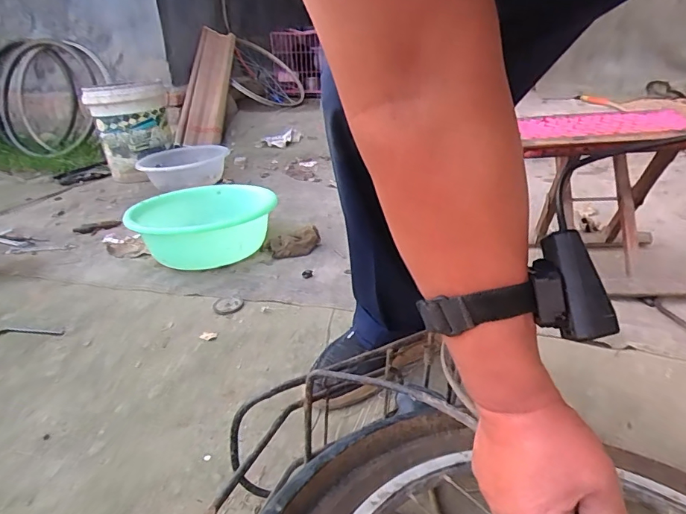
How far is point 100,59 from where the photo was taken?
190.5 centimetres

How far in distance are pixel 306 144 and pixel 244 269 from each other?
3.683 feet

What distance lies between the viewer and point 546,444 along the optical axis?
286 mm

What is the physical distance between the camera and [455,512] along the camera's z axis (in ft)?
1.593

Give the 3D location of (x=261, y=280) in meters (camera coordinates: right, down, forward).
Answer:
(-0.178, 0.051, 1.002)

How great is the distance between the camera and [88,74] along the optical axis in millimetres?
1929

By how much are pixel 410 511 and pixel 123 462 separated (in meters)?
0.354

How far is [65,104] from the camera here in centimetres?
203.9

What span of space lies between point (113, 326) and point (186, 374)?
23.2 cm

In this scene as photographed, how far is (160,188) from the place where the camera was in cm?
158.7

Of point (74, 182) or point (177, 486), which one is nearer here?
point (177, 486)

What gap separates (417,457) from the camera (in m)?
0.458

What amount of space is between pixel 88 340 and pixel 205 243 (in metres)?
0.367

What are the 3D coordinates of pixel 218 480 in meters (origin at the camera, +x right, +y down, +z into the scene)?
(-0.147, 0.264, 0.543)

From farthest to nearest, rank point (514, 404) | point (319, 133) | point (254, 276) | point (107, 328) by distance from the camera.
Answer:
1. point (319, 133)
2. point (254, 276)
3. point (107, 328)
4. point (514, 404)

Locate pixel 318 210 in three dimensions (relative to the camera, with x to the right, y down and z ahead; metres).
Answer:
(-0.075, -0.140, 1.383)

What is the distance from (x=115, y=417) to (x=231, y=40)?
2148 mm

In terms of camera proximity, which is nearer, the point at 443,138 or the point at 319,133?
the point at 443,138

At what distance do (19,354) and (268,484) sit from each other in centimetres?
54.4

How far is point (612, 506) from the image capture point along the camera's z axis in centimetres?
27.8

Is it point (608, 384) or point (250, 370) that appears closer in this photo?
point (608, 384)

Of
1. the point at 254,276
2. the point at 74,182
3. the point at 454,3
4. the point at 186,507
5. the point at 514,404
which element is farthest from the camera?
the point at 74,182

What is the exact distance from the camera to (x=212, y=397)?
678 millimetres
